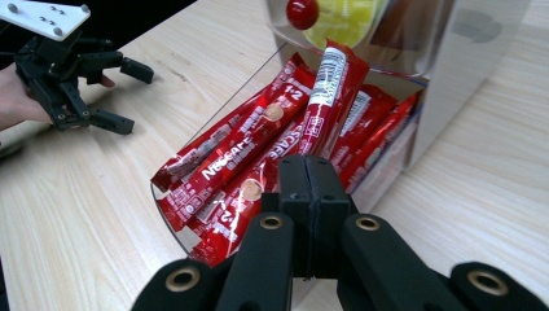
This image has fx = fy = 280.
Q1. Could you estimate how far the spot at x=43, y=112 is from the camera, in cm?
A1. around 31.2 cm

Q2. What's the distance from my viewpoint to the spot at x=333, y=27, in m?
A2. around 0.160 m

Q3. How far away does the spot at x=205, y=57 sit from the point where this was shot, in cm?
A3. around 39.8 cm

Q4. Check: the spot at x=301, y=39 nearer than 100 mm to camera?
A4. no

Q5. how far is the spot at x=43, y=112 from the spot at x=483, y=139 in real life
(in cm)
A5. around 43.9 cm

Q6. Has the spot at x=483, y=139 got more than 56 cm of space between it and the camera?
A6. no

